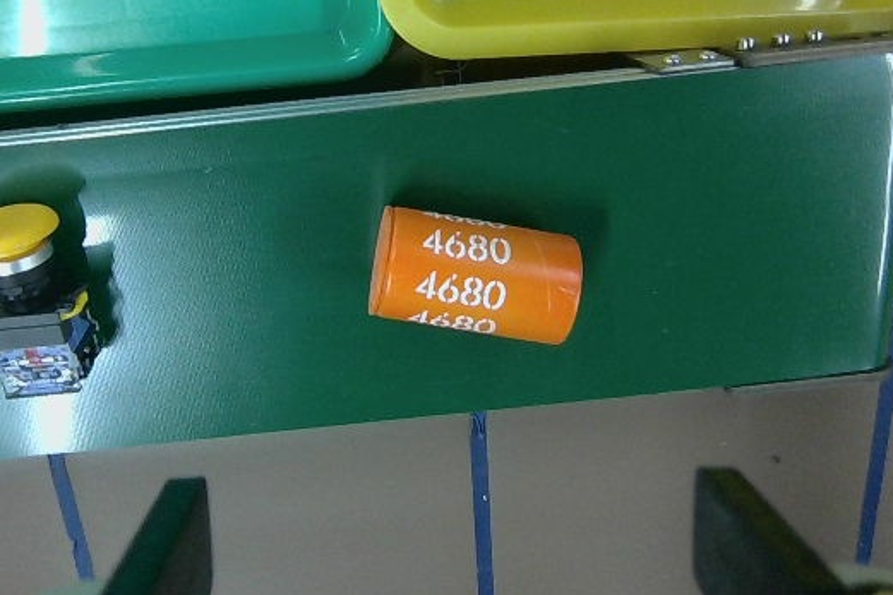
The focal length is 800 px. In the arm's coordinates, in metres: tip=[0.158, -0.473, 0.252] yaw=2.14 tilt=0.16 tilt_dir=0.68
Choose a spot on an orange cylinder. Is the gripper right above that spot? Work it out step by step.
Orange cylinder: at (446, 271)
Spot straight below the gripper: (410, 240)
Gap right in the image ≈ 0.014 m
Gap up in the image ≈ -0.013 m
Image right, in the arm's axes = (cos(yaw), sin(yaw)) = (cos(2.14), sin(2.14)) = (-0.539, 0.842)
Image up, in the arm's axes = (-sin(yaw), cos(yaw)) = (-0.842, -0.539)
Move = gap right × image right + gap up × image up = 0.014 × (-0.539, 0.842) + (-0.013) × (-0.842, -0.539) = (0.003, 0.019) m
Target = tip + move = (0.158, -0.473) + (0.003, 0.019) = (0.161, -0.454) m
Length of the move = √(0.003² + 0.019²) = 0.019 m
Lined up (within 0.02 m)? 0.019 < 0.02, so yes
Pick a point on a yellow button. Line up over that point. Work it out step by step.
Yellow button: at (9, 232)
Spot straight below the gripper: (410, 240)
Gap right in the image ≈ -0.159 m
Gap up in the image ≈ 0.006 m
Image right, in the arm's axes = (cos(yaw), sin(yaw)) = (cos(2.14), sin(2.14)) = (-0.539, 0.842)
Image up, in the arm's axes = (-sin(yaw), cos(yaw)) = (-0.842, -0.539)
Move = gap right × image right + gap up × image up = -0.159 × (-0.539, 0.842) + 0.006 × (-0.842, -0.539) = (0.081, -0.137) m
Target = tip + move = (0.158, -0.473) + (0.081, -0.137) = (0.239, -0.610) m
Length of the move = √(0.081² + (-0.137)²) = 0.159 m
Lined up to begin with (within 0.02 m)? 0.159 ≥ 0.02, so no
